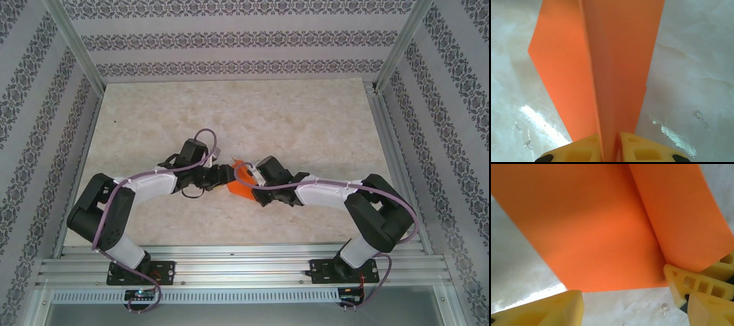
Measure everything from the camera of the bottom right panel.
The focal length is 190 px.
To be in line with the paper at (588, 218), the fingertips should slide 3 cm left.
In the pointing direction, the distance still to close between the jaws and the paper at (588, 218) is 5 cm.
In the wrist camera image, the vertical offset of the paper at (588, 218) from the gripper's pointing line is 2 cm up.
